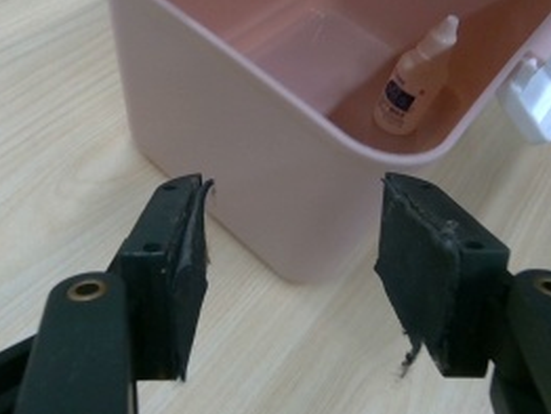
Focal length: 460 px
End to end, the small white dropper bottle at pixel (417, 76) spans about 82 mm.
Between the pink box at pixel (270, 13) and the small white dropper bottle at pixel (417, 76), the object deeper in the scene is the pink box.
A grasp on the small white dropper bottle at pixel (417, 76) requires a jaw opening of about 28 mm.
